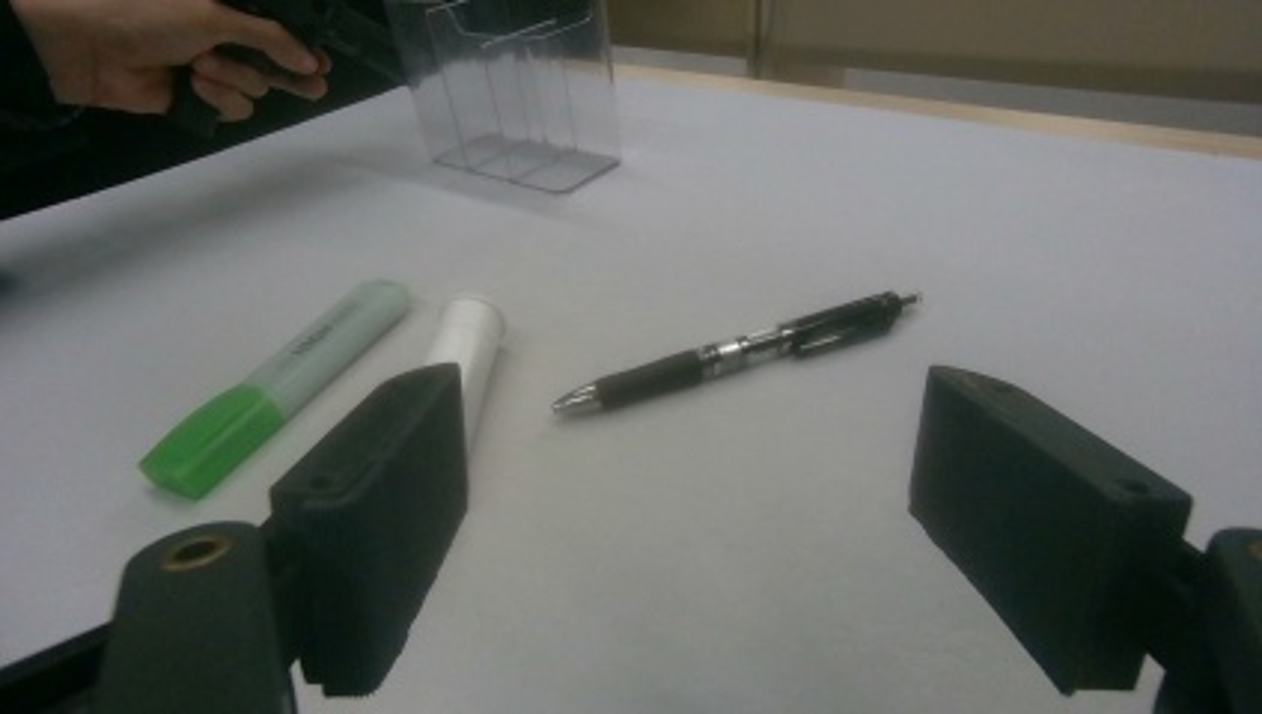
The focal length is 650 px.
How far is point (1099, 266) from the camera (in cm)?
27.2
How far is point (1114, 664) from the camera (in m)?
0.07
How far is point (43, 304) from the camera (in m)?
0.33
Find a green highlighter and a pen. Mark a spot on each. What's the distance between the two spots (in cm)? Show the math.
Green highlighter: at (233, 423), depth ≈ 22.3 cm
Pen: at (843, 325), depth ≈ 24.5 cm
Offset in the image plane ≈ 22.1 cm
Depth offset = 24.5 − 22.3 = 2.2 cm
Distance = √(offset in the image plane² + depth offset²) = √(22.1² + 2.2²) = 22.2 cm
